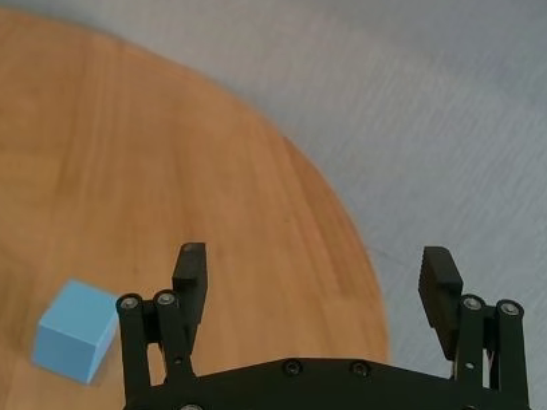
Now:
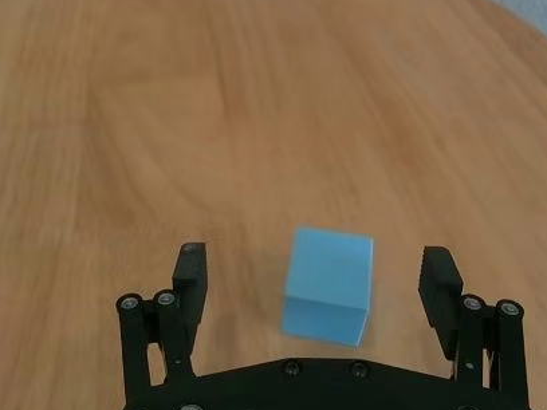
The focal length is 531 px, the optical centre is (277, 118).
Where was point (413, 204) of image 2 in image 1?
hidden
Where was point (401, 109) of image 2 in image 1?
[200, 221]
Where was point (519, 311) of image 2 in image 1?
on the gripper
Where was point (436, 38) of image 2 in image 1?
[251, 175]
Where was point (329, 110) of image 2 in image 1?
[142, 208]
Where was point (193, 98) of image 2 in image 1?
[35, 173]
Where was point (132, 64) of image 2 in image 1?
out of view
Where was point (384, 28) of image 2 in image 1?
[213, 158]
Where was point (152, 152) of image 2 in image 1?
out of view
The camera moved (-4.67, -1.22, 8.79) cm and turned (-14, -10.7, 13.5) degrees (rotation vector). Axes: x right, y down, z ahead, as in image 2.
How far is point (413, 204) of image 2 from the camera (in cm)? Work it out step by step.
Same point in image 1: hidden, so can't triangulate
Estimated depth ≈ 25.2 cm
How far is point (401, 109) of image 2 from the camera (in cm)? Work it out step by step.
Same point in image 1: (200, 221)
Lens distortion: small
With the camera's turn undone = (200, 221) rotated by (14, 10.7, -13.5) degrees = (310, 94)
Shift in x = 310 − 401 = -91 px
Pixels from centre = 310 − 277 = 33 px
Depth = (focal length × move right − pixels from centre × move ahead) ÷ shift = (531 × (-4.67) − 33 × 8.79) ÷ (-91) = (-2479.77 − 290.07) ÷ (-91) = -2769.84 ÷ (-91) = 30.4 cm
